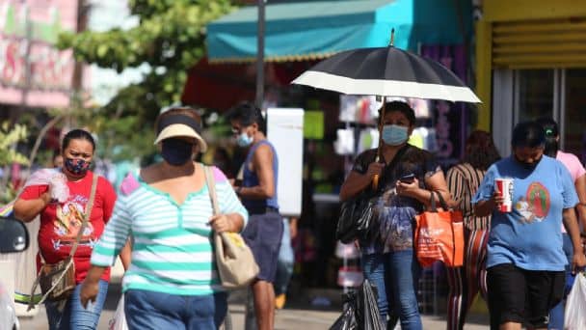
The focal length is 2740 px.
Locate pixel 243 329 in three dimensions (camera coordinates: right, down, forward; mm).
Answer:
(-439, 1455, 24266)

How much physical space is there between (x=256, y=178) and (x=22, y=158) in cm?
1051

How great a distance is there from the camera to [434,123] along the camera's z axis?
26.4 metres

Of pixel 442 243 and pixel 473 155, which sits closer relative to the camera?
pixel 442 243

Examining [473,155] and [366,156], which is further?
[473,155]

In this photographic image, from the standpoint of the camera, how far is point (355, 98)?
27.5 metres

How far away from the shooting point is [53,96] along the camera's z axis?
62500mm

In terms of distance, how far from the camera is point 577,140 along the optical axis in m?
25.2

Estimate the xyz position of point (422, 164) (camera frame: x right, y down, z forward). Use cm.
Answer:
(83, 0, 1747)

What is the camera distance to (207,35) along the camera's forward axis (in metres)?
29.1

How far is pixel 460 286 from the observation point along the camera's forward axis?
2028 centimetres

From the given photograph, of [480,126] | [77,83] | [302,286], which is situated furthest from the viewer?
[77,83]

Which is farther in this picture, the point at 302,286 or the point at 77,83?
the point at 77,83

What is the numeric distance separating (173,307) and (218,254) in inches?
12.7

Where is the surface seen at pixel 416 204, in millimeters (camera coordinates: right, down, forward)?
(793, 250, 17547)

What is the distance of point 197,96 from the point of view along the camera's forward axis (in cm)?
3297

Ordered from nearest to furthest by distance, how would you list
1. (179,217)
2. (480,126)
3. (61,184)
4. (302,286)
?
(179,217)
(61,184)
(480,126)
(302,286)

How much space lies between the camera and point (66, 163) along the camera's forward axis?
15898 millimetres

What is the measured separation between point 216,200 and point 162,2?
25.1 metres

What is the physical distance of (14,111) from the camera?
60937 millimetres

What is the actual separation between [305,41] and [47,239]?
11298 millimetres

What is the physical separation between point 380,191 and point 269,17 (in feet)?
35.1

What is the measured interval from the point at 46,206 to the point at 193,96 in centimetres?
1714
